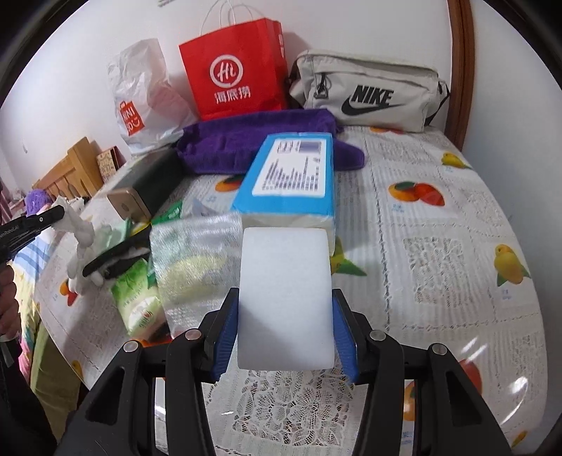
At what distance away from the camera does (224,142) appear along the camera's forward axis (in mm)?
415

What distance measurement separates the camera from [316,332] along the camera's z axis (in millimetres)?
103

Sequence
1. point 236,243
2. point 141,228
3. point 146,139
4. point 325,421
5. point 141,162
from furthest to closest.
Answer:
point 146,139 → point 141,162 → point 141,228 → point 236,243 → point 325,421

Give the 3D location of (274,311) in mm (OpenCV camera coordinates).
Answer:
(-5, 38, 107)

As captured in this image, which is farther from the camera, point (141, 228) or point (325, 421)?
point (141, 228)

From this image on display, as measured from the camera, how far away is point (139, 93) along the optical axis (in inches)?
13.70

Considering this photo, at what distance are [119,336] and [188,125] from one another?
1.742ft

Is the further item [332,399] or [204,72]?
[204,72]

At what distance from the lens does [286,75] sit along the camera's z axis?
43.2 centimetres

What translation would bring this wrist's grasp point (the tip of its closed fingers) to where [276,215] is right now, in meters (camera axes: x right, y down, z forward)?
(-0.008, -0.054, 0.042)

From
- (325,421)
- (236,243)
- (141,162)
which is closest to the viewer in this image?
(325,421)

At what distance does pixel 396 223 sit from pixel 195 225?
8.03 inches

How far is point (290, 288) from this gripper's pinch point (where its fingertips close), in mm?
20

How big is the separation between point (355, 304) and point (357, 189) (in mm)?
159

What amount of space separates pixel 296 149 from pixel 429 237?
0.176 m

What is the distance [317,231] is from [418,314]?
0.117 m

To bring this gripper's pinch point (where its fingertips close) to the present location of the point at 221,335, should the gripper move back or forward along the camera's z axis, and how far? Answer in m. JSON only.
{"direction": "back", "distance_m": 0.052}

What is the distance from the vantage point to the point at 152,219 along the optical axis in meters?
0.284

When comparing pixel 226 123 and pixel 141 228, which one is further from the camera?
pixel 226 123

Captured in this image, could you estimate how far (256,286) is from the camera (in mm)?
112

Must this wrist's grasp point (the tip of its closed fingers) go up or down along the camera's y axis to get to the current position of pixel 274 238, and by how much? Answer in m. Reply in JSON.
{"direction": "up", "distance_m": 0.036}

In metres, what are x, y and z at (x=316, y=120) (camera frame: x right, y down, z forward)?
(0.063, -0.240, 0.394)

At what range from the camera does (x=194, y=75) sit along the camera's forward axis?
15.29 inches

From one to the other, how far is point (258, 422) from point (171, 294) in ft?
0.400

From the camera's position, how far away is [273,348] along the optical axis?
0.327 feet

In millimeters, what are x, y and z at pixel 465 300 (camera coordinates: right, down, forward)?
(169, 58, 143)

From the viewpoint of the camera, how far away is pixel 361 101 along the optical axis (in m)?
0.367
